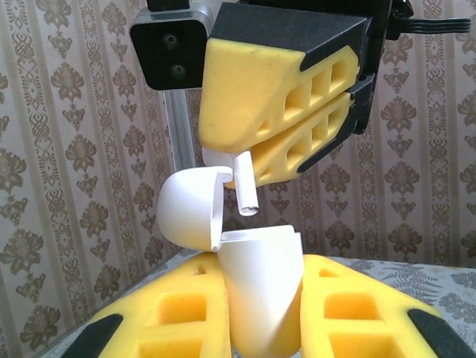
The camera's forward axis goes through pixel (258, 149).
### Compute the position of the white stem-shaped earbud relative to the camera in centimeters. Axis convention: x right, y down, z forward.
-0.4, 1.2, 10.1

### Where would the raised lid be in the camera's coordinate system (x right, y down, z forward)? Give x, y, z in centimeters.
-1.7, 1.4, 7.7

